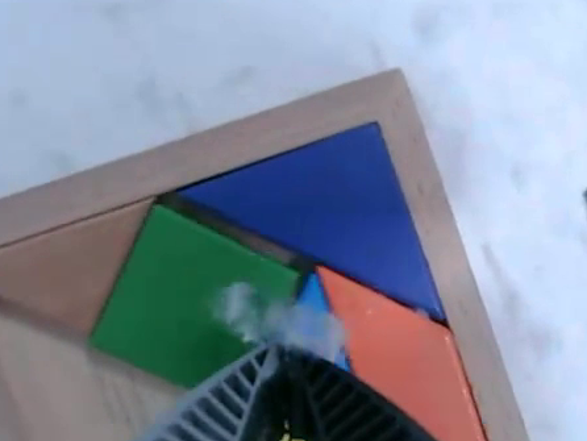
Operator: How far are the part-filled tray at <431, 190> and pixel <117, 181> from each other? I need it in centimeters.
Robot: About 6.4 cm, straight-line.
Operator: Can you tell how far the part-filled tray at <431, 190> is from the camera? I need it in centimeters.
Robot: 12.4 cm from the camera.
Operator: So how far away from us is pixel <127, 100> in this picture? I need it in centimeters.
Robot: Estimated at 12.6 cm.
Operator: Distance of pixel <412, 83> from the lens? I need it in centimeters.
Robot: Close to 12.7 cm.
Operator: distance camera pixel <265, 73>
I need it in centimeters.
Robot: About 12.6 cm from the camera.
